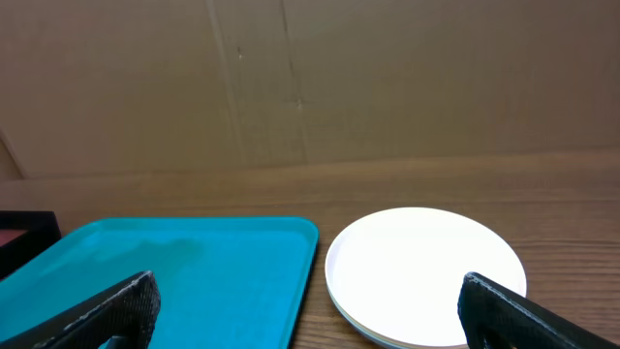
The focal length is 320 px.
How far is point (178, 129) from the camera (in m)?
0.693
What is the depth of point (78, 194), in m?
0.703
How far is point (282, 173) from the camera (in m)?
0.633
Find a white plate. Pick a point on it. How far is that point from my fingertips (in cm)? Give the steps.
Where the fingertips would meet: pixel (306, 288), depth ≈ 9.5 cm
White plate: pixel (403, 255), depth ≈ 35.3 cm
Ahead = object depth − fingertip depth = 35.3 − 9.5 = 25.8 cm
Right of the fingertips ≈ 10.8 cm
Down from the fingertips ≈ 5.7 cm
Straight-line distance = √(ahead² + right² + down²) = √(25.8² + 10.8² + 5.7²) = 28.5 cm
